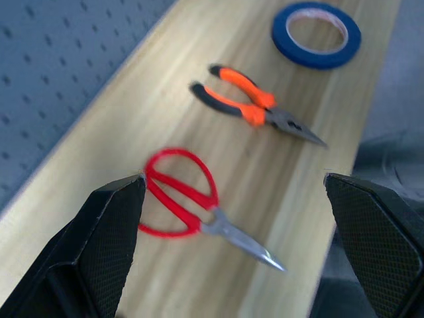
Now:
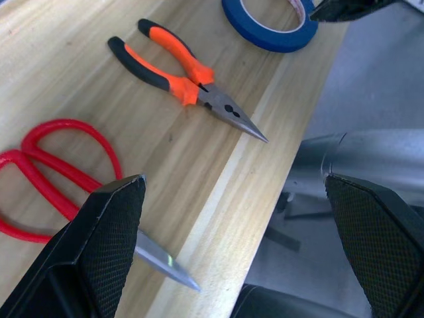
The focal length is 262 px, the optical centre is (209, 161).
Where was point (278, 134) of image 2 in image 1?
[337, 139]
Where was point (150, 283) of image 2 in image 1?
[247, 266]
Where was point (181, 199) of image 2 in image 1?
[262, 200]
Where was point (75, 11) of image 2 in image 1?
[164, 68]
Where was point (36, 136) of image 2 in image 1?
[152, 163]
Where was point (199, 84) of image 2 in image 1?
[264, 108]
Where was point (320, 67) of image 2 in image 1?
[368, 75]
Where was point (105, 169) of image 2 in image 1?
[202, 182]
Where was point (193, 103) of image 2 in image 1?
[262, 123]
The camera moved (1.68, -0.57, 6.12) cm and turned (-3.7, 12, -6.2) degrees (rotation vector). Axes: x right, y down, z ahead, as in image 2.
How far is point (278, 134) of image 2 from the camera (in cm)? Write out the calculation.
In image 1: (337, 139)
Lens distortion: small
With the camera's turn undone = (337, 139) rotated by (3.7, -12, 6.2) degrees = (277, 134)
Disparity in x = 277 - 278 = -1 px, too small to triangulate
Depth by eye ≈ 25.7 cm
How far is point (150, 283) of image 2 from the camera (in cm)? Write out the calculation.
In image 1: (247, 266)
Lens distortion: small
With the camera's turn undone = (247, 266) rotated by (3.7, -12, 6.2) degrees = (181, 247)
Disparity in y = 247 - 283 = -36 px
Pixels from centre = 247 - 161 = 86 px
Depth = (focal length * move down - pixels from centre * move ahead) / disparity = (262 * (-0.57) - 86 * 6.12) / (-36) = (-149.34 - 526.32) / (-36) = -675.66 / (-36) = 18.8 cm
